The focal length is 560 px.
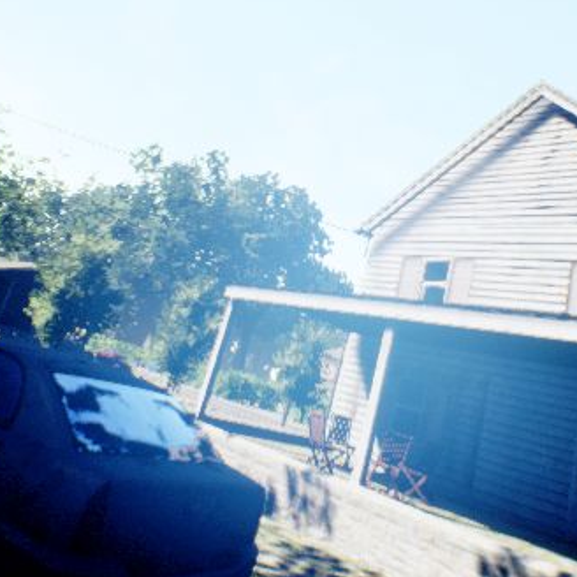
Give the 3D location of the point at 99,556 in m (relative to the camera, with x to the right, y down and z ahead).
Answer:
(-1.04, 1.46, 3.44)

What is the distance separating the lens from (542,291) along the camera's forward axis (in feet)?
45.8

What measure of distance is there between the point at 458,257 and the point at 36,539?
1420cm

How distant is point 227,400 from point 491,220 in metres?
51.6

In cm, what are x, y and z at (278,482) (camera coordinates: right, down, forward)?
(-12, 298, 941)

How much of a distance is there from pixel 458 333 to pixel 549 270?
3.37 metres

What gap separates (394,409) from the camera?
16.1 metres

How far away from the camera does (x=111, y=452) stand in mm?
3869

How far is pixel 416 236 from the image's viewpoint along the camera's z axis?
56.5 feet

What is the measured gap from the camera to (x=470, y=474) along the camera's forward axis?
14017mm

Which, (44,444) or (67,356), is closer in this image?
(44,444)

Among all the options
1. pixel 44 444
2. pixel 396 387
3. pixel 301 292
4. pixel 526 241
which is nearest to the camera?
pixel 44 444

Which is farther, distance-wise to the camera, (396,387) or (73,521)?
(396,387)

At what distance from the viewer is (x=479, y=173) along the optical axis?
16238mm

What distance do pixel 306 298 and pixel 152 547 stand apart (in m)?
8.92

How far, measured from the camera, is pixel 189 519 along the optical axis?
3890 millimetres

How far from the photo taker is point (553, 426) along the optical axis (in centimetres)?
1296

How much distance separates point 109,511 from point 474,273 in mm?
13591

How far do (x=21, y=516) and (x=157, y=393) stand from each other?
1.59m

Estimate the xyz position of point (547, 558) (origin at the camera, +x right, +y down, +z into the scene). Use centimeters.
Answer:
(405, 410, 918)

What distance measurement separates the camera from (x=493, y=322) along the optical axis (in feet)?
30.2

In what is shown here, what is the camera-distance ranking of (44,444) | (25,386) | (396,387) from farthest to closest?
1. (396,387)
2. (25,386)
3. (44,444)

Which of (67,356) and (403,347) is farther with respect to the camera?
(403,347)
